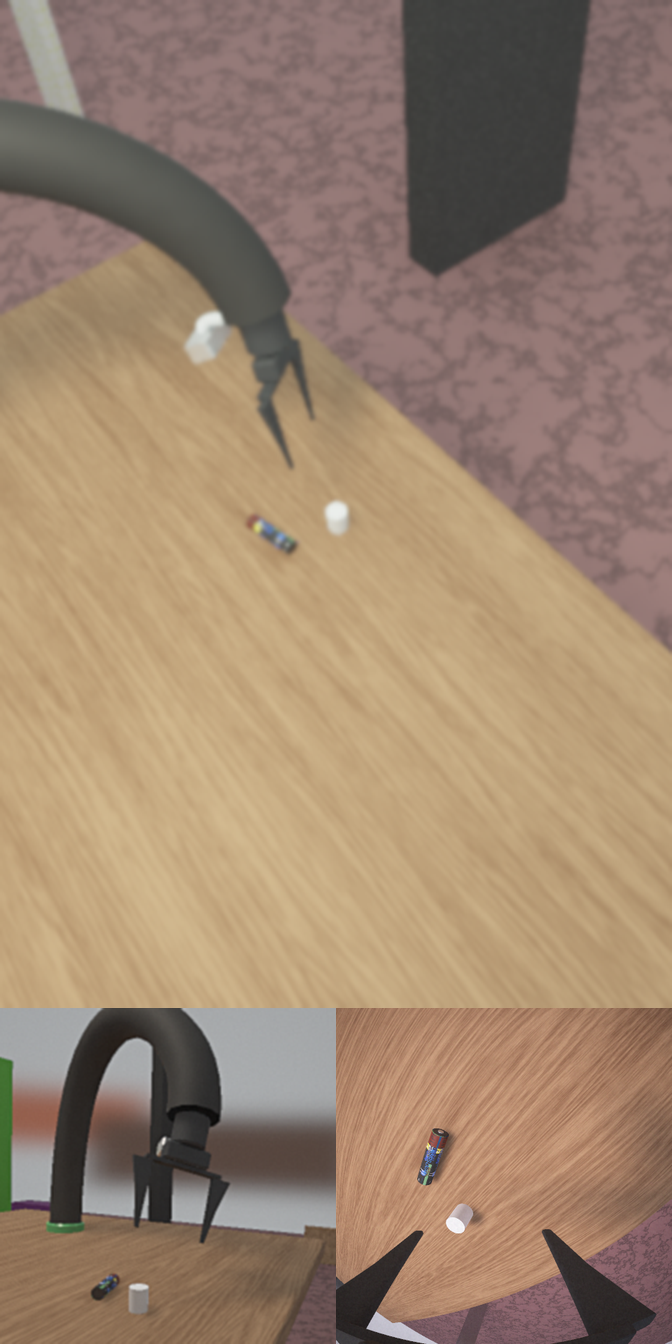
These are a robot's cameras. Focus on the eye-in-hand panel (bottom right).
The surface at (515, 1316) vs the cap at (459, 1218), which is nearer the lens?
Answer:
The cap at (459, 1218)
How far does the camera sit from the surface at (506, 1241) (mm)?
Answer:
242mm
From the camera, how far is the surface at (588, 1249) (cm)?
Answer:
22.2cm
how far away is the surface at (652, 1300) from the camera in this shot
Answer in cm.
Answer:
116.6cm
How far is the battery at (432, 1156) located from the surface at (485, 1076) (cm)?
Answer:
9.5cm
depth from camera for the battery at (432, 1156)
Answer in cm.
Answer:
19.0cm
